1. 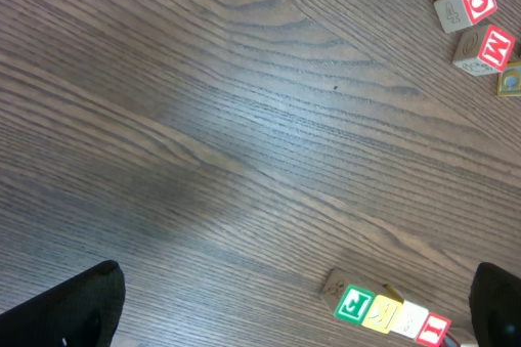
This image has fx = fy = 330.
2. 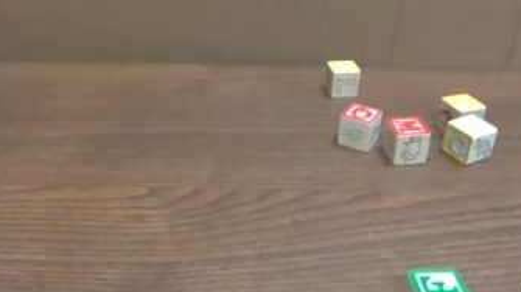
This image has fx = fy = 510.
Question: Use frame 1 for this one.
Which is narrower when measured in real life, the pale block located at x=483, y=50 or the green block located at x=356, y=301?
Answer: The green block

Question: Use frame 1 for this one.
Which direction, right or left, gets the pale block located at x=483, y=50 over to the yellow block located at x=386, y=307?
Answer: Left

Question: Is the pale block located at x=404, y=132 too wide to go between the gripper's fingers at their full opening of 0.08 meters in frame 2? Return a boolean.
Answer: False

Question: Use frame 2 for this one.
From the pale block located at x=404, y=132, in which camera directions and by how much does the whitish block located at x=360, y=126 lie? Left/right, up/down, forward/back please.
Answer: Left by 0.033 meters, up by 0.005 meters, forward by 0.023 meters

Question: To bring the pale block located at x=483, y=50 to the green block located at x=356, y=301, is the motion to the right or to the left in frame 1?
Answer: Left

